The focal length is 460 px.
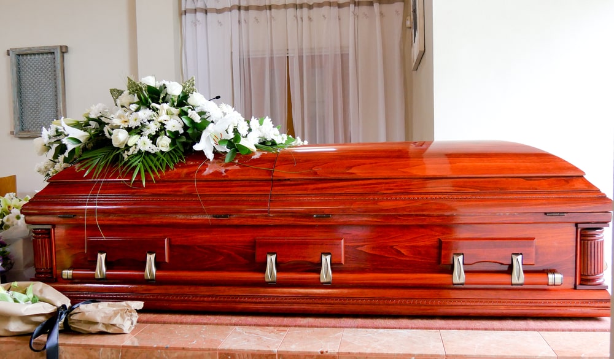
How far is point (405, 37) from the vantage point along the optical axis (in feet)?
14.8

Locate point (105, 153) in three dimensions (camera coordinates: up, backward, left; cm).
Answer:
(8, -148, 66)

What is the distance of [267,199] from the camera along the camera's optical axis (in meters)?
1.30

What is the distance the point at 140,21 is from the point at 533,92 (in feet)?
12.4

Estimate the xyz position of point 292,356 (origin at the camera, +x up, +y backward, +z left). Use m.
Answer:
(-0.43, -1.09, 0.03)

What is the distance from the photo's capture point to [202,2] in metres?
4.70

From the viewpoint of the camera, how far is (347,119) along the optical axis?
4.65 m

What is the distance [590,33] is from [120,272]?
2.57 metres

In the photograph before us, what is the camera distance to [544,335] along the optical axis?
3.78 ft

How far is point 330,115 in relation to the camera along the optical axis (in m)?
4.62

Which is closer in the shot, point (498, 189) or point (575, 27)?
point (498, 189)

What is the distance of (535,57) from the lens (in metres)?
2.49

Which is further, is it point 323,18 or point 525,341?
point 323,18

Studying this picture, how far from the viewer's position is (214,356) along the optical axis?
111cm

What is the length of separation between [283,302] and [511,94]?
1900 mm

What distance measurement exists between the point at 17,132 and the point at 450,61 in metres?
4.58

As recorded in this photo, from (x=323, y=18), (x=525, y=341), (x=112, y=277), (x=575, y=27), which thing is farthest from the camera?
(x=323, y=18)

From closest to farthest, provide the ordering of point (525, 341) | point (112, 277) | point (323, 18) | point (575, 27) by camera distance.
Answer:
point (525, 341) < point (112, 277) < point (575, 27) < point (323, 18)

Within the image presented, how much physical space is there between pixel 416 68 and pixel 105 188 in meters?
3.00

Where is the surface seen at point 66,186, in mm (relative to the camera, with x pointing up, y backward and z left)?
(-21, -1438, 762)

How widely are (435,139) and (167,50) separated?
10.2ft

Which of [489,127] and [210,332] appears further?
[489,127]

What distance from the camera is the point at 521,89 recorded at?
2.51 meters
